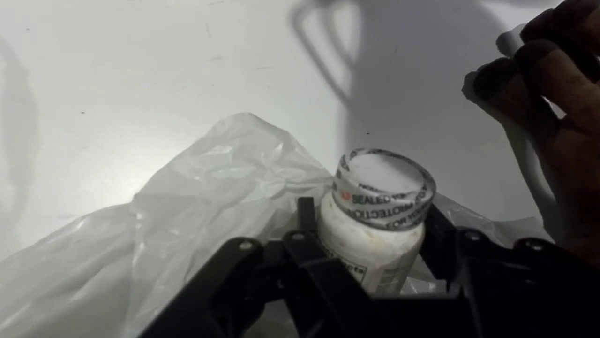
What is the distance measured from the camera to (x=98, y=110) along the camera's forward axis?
0.215 m

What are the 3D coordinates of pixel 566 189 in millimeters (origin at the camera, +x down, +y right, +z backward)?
(14, 197, -256)

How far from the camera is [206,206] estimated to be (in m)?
0.202

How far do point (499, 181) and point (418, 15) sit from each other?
0.491 ft

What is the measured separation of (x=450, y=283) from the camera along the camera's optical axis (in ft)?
0.416

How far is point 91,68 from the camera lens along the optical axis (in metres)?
0.222

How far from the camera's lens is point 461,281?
10.0cm

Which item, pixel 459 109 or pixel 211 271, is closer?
pixel 211 271

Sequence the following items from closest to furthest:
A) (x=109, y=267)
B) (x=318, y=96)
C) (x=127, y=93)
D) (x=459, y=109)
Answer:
(x=109, y=267)
(x=127, y=93)
(x=318, y=96)
(x=459, y=109)

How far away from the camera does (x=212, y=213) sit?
0.663 feet

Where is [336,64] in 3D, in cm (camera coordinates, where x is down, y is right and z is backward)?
(-8.0, 2.6, -25.9)

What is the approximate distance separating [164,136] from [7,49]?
0.363 ft

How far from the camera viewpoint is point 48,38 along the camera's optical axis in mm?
222

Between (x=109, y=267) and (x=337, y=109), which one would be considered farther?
(x=337, y=109)

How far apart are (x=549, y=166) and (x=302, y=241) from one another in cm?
24.2

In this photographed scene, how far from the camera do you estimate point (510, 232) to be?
251 millimetres

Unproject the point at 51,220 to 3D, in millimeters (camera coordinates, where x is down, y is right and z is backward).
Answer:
(28, -141, -194)

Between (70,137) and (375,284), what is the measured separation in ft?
0.639

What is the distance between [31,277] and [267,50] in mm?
198

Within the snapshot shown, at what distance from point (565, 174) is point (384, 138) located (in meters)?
0.137

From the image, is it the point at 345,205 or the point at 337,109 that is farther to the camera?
the point at 337,109

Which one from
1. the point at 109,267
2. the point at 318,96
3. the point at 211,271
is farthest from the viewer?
the point at 318,96

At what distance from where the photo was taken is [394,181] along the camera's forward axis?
0.135 meters
